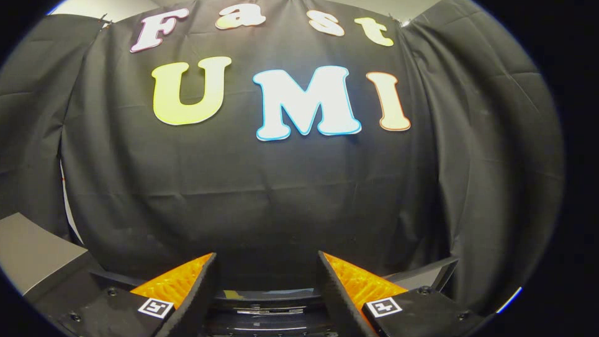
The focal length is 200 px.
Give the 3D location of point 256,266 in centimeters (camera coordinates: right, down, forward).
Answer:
(-15.5, 42.9, 67.9)

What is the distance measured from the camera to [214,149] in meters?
0.647

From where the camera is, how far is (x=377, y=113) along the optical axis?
2.438 feet

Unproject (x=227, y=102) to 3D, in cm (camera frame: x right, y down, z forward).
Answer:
(-24.8, -27.3, 65.7)

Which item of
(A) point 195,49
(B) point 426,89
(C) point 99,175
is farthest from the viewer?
(B) point 426,89

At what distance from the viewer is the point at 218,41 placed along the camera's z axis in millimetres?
653

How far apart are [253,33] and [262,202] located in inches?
31.64

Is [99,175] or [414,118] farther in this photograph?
[414,118]

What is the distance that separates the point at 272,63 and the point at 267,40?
157 millimetres

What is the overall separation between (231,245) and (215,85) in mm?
683

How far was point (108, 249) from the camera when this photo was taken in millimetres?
514

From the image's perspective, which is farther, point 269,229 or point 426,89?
point 426,89

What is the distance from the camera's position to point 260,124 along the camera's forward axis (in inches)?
26.35

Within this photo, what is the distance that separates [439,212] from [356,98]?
60.3 cm

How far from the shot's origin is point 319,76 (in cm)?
69.7

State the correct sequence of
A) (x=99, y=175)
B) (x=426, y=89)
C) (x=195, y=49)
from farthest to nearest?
(x=426, y=89) → (x=195, y=49) → (x=99, y=175)

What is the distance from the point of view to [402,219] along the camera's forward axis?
784mm

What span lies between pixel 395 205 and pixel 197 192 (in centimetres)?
76.6

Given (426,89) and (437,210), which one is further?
(426,89)

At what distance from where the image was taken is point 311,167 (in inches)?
27.24

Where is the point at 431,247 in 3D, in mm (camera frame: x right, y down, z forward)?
(596, 379, 686)

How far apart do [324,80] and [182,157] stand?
0.610 metres

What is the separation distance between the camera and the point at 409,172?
778 mm
